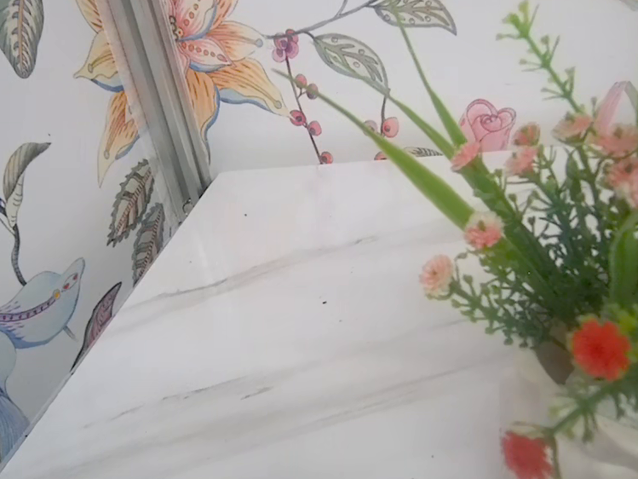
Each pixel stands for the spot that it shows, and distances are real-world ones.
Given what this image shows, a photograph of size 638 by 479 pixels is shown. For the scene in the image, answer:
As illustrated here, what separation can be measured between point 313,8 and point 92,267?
0.265m

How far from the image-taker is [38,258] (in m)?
0.391

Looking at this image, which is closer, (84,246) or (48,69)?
(48,69)

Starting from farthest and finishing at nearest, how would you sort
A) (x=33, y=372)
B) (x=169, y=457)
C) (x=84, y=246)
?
(x=84, y=246) → (x=33, y=372) → (x=169, y=457)

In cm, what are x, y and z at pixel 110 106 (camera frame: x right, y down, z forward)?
(-17.6, -10.5, 47.0)

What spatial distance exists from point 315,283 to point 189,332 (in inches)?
3.36

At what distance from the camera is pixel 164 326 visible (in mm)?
361

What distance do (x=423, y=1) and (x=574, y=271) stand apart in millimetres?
331

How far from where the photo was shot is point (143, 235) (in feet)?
1.681

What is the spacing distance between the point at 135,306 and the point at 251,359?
10.9cm

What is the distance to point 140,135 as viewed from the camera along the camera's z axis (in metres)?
0.509

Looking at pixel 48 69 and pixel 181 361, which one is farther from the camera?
pixel 48 69

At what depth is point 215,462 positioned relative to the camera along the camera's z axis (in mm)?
270

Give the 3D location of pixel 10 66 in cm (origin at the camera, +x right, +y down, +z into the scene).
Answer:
(-20.7, -10.8, 37.0)

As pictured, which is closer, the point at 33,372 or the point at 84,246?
the point at 33,372

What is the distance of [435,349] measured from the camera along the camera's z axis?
0.307 m

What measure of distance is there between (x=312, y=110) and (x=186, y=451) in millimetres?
319

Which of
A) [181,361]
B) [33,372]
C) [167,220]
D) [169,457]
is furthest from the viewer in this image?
[167,220]

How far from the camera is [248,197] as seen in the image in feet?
1.607

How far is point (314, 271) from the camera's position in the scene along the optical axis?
15.06 inches

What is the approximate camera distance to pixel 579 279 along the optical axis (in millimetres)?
172

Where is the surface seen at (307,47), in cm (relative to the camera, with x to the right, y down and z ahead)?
(-1.2, -15.3, 48.8)

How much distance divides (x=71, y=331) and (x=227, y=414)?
188 millimetres
